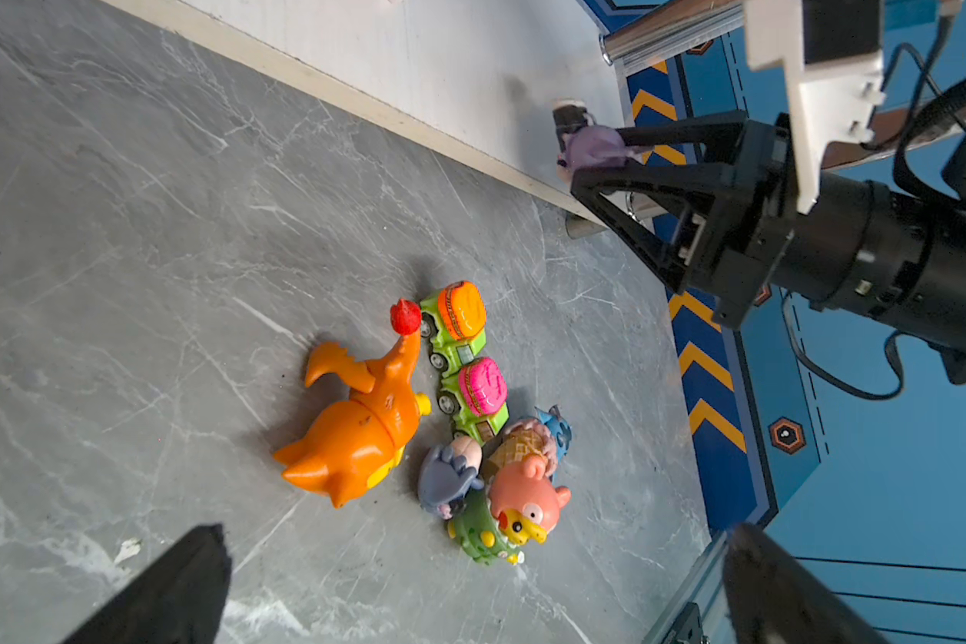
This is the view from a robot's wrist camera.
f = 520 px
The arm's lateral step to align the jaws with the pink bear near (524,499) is 1.1 in to the right.
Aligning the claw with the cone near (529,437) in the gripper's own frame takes 1.5 in to the right and 6.4 in down.
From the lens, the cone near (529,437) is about 13.4 in away.
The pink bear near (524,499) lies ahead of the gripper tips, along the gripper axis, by 5.3 in.
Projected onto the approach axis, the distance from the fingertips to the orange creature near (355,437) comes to 4.1 in.
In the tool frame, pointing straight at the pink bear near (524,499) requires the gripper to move down.
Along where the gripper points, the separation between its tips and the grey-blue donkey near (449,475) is 5.3 in.
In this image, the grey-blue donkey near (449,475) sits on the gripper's left.
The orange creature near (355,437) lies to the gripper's left.
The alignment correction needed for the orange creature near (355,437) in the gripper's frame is 1.9 in to the left and 2.9 in down.
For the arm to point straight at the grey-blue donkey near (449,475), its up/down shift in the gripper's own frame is 5.1 in down.
